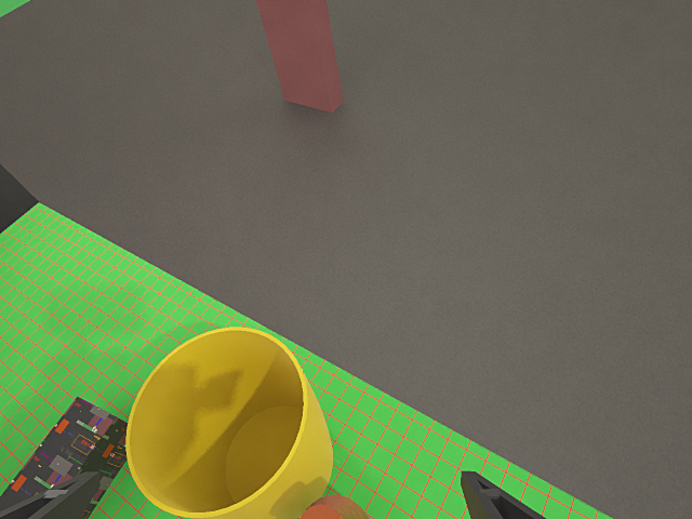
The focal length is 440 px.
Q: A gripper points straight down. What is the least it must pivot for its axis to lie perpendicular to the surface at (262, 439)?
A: 0°
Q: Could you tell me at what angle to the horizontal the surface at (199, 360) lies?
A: 89°
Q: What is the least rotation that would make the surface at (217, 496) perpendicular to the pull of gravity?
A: 85°
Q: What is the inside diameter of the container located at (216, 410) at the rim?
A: 12.9 centimetres
